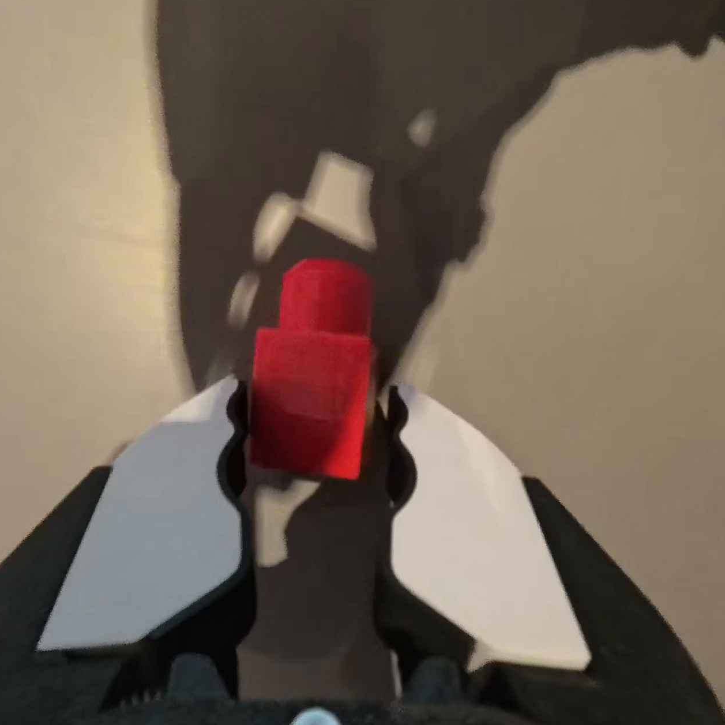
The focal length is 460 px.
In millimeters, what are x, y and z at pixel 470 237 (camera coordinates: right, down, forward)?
(37, -43, 180)

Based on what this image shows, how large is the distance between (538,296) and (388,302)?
0.204 ft

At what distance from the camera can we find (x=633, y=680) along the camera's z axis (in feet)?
0.191

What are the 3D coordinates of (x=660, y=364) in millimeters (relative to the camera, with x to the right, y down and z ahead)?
(124, 3, 211)

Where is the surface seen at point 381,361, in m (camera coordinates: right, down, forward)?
(0.005, 0.001, 0.168)

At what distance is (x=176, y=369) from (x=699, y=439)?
0.735 feet

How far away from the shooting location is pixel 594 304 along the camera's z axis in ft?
0.654

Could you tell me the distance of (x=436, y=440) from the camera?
0.337 ft

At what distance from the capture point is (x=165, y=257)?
0.471 feet

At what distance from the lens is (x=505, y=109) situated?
0.185 meters

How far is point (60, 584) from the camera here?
0.061m

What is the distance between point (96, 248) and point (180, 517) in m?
0.098

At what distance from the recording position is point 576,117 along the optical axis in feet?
0.642

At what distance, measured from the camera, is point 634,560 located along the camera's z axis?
208 millimetres

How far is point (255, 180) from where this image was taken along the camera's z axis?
15.4 centimetres

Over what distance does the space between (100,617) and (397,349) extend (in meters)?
0.128
